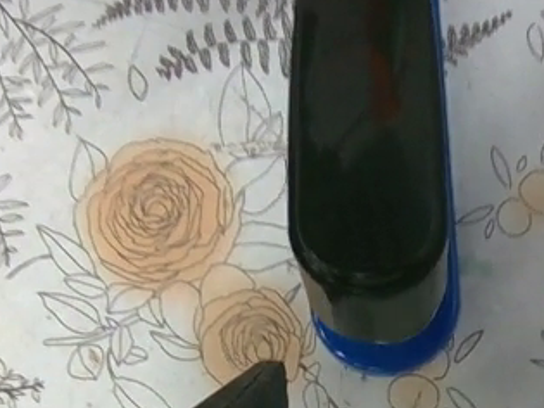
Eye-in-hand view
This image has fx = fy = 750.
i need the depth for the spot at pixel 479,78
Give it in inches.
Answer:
It's about 7.6 in away.
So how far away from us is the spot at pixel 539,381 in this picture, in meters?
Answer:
Estimated at 0.171 m.
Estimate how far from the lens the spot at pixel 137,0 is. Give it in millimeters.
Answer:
The camera is 217 mm from the spot at pixel 137,0.
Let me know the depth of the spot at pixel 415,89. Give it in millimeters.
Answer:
I'd estimate 130 mm.
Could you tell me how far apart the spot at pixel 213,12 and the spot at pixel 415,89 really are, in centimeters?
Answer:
I get 9.5 cm.
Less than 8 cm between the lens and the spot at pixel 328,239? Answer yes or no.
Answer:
No.
